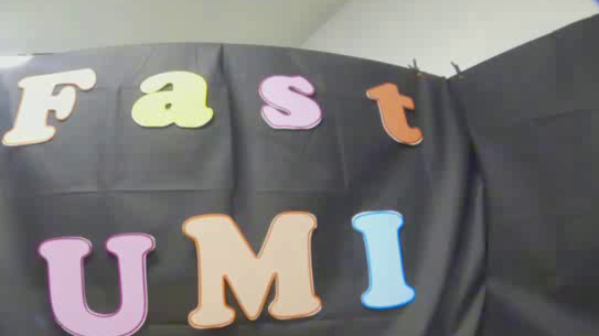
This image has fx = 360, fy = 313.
I wonder if the spot at pixel [438, 248] is further away from the camera than the spot at pixel [113, 296].
yes
Find the distance between the spot at pixel [113, 296] and the spot at pixel [200, 77]. Answer in inches. Leave out the unit.
29.8
If I'm looking through this camera, how far away is the spot at pixel [501, 263]? Answer in inches. Leave out the unit.
42.4
What's the camera's distance to the spot at pixel [438, 60]? Answer in inches. Leave out the unit.
64.8
Where along the depth axis is the spot at pixel [200, 77], counting from the camera? Answer in inches. Leave out the unit.
41.3
Give me the range from the camera to the spot at pixel [170, 266]. Answer in inches. Leave out the unit.
29.4
Depth reading at the spot at pixel [310, 282]? Answer in inches. Leave out the unit.
33.0
